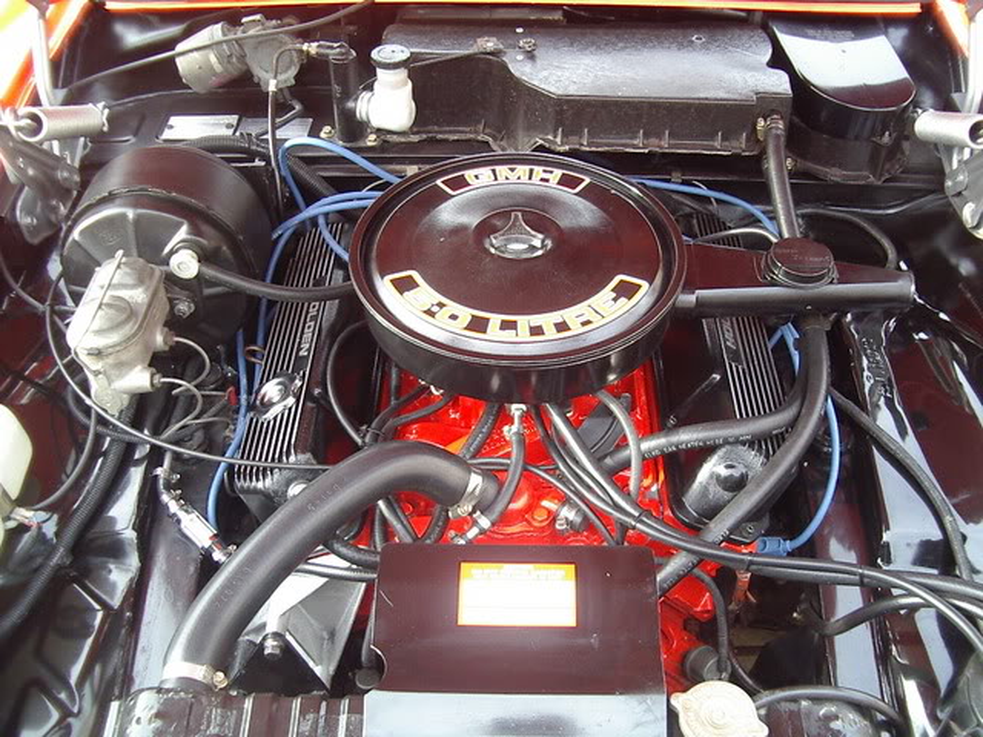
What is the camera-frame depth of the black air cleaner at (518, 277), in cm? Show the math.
Opposite edges: (349, 273), (686, 273)
Real size across the view ≈ 36.0 cm
Size in pixels = 686 - 349 = 337 px
Focal length ≈ 1080 px
Depth = focal length · real size / size in pixels = 1080 · 36.0 / 337 = 115.4 cm
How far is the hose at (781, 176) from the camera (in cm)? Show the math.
Opposite edges: (769, 117), (787, 238)
Real size across the view ≈ 15.7 cm
Size in pixels = √((787 - 769)² + (238 - 117)²) = 122 px
Depth = focal length · real size / size in pixels = 1080 · 15.7 / 122 = 139.0 cm
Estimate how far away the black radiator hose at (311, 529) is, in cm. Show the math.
Opposite edges: (160, 684), (479, 470)
Real size across the view ≈ 33.4 cm
Size in pixels = √((479 - 160)² + (684 - 470)²) = 384 px
Depth = focal length · real size / size in pixels = 1080 · 33.4 / 384 = 93.9 cm
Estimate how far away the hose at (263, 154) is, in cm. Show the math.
Opposite edges: (205, 136), (338, 191)
Real size across the view ≈ 19.7 cm
Size in pixels = √((338 - 205)² + (191 - 136)²) = 144 px
Depth = focal length · real size / size in pixels = 1080 · 19.7 / 144 = 147.8 cm
